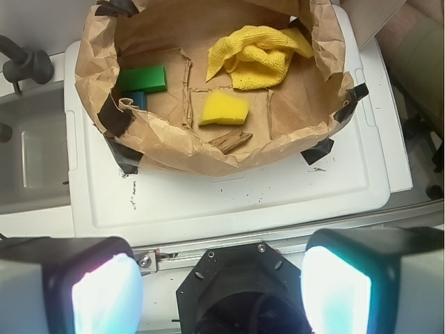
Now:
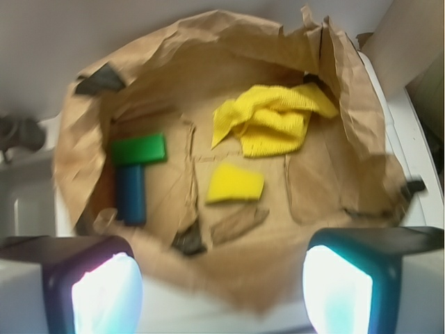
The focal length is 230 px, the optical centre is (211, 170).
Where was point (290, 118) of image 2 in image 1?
[274, 55]
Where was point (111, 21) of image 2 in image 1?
out of view
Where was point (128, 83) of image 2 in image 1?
[139, 11]
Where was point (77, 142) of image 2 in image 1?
[97, 54]
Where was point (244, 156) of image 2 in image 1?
[234, 89]
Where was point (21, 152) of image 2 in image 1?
[31, 84]
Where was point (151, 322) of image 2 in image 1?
[149, 224]
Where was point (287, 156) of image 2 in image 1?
[270, 90]
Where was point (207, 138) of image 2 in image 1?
[202, 73]
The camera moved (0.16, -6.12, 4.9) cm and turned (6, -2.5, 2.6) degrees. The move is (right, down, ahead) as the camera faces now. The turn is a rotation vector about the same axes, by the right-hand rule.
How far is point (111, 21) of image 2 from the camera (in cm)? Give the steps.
Match in image 1: out of view, so can't triangulate
Estimated depth ≈ 19.6 cm
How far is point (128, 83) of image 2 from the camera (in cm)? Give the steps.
Match in image 1: (139, 11)
Lens distortion: too large to triangulate
Estimated depth ≈ 19.4 cm
